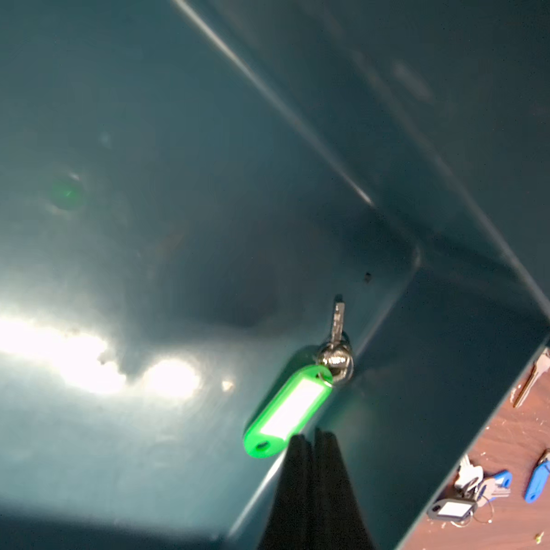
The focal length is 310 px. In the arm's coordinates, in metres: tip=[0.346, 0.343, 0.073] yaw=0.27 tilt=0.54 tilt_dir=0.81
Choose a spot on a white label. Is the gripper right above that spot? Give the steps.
White label: at (288, 412)
Where the gripper would land: (246, 375)
Offset right in the picture ≈ 0.017 m
Offset up in the picture ≈ -0.019 m
Picture right, in the arm's axes = (cos(yaw), sin(yaw)) = (cos(0.27), sin(0.27)) = (0.964, 0.267)
Picture up, in the arm's axes = (-sin(yaw), cos(yaw)) = (-0.267, 0.964)
Move = offset right × picture right + offset up × picture up = 0.017 × (0.964, 0.267) + (-0.019) × (-0.267, 0.964) = (0.021, -0.014) m
New position = tip + move = (0.346, 0.343) + (0.021, -0.014) = (0.367, 0.329) m
Length of the move = √(0.021² + (-0.014)²) = 0.025 m
Lined up (within 0.02 m)? 0.025 ≥ 0.02, so no
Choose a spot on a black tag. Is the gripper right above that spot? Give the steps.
Black tag: at (449, 509)
Where the gripper would land: (246, 375)
Offset right in the picture ≈ 0.168 m
Offset up in the picture ≈ -0.152 m
Picture right, in the arm's axes = (cos(yaw), sin(yaw)) = (cos(0.27), sin(0.27)) = (0.964, 0.267)
Picture up, in the arm's axes = (-sin(yaw), cos(yaw)) = (-0.267, 0.964)
Move = offset right × picture right + offset up × picture up = 0.168 × (0.964, 0.267) + (-0.152) × (-0.267, 0.964) = (0.203, -0.102) m
New position = tip + move = (0.346, 0.343) + (0.203, -0.102) = (0.549, 0.241) m
Length of the move = √(0.203² + (-0.102)²) = 0.227 m
Lined up (within 0.02 m)? 0.227 ≥ 0.02, so no
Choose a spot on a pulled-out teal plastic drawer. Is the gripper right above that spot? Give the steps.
Pulled-out teal plastic drawer: at (38, 238)
Where the gripper would land: (246, 375)
Offset right in the picture ≈ -0.065 m
Offset up in the picture ≈ 0.060 m
Picture right, in the arm's axes = (cos(yaw), sin(yaw)) = (cos(0.27), sin(0.27)) = (0.964, 0.267)
Picture up, in the arm's axes = (-sin(yaw), cos(yaw)) = (-0.267, 0.964)
Move = offset right × picture right + offset up × picture up = -0.065 × (0.964, 0.267) + 0.060 × (-0.267, 0.964) = (-0.079, 0.040) m
New position = tip + move = (0.346, 0.343) + (-0.079, 0.040) = (0.267, 0.383) m
Length of the move = √((-0.079)² + 0.040²) = 0.089 m
Lined up (within 0.02 m)? 0.089 ≥ 0.02, so no
